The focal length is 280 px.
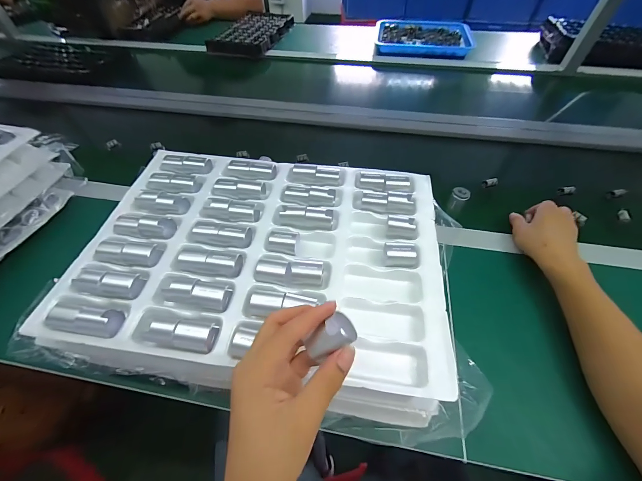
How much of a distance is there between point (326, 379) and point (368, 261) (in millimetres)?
171

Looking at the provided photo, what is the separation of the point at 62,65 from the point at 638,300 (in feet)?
5.70

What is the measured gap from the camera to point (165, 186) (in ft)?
1.36

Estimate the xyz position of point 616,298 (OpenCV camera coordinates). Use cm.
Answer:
(68.9, 13.5, 65.0)

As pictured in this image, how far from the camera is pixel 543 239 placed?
41.0 cm

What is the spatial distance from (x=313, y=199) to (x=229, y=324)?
200 millimetres

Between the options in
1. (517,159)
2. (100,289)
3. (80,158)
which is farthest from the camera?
(80,158)

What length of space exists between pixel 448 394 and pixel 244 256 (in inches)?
10.32

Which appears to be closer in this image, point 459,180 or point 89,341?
point 89,341

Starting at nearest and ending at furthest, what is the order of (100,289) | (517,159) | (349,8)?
(100,289)
(517,159)
(349,8)

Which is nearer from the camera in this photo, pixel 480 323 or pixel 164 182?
pixel 164 182

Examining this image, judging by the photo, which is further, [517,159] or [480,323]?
[517,159]

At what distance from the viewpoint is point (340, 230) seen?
373 millimetres

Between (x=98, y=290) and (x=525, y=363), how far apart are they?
1.954 feet

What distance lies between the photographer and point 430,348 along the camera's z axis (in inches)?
11.15

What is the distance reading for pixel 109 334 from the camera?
11.60 inches

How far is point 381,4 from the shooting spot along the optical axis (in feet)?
7.28

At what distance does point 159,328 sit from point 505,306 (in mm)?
514

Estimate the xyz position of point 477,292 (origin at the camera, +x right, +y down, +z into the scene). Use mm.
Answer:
(291, 98, 520)

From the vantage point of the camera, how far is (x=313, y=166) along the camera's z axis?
43.6 centimetres

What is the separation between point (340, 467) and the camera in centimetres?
82.2

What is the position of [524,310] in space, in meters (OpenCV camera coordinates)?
(0.325, 0.112, 0.445)

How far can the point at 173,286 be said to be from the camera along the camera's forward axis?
311 millimetres
